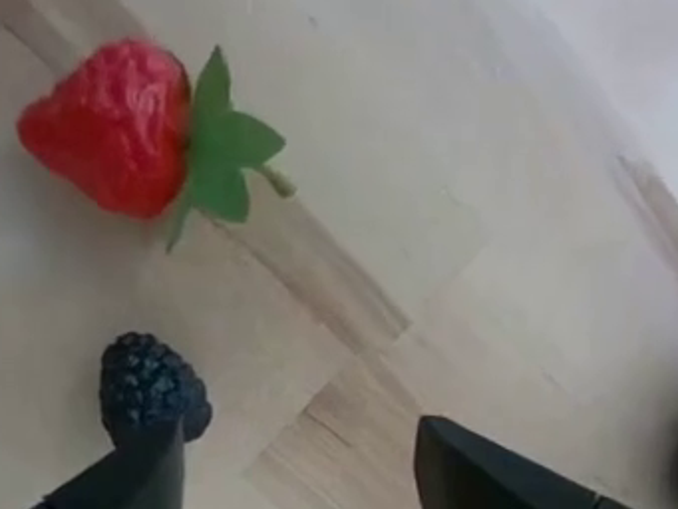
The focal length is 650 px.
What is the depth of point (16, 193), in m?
0.139
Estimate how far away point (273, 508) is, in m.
0.163
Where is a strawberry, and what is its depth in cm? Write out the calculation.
Location: (148, 144)
Endpoints: (92, 56), (201, 210)
Size in the image = √((201 − 92)² + (210 − 56)²) = 189 px
Actual size ≈ 3.3 cm
Depth = focal length × actual size / size in the image = 650 × 3.3 / 189 = 11.3 cm
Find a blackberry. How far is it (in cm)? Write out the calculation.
Location: (152, 392)
Endpoints: (99, 390), (202, 384)
Size in the image = √((202 − 99)² + (390 − 384)²) = 103 px
Actual size ≈ 2.2 cm
Depth = focal length × actual size / size in the image = 650 × 2.2 / 103 = 13.9 cm
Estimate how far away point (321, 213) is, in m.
0.153
